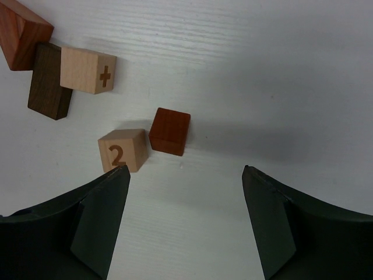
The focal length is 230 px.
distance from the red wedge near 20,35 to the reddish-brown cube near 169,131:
13 cm
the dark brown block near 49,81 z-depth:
19 cm
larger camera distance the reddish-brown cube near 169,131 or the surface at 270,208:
The reddish-brown cube near 169,131
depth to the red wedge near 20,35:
17 cm
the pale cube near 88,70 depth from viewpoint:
17 cm
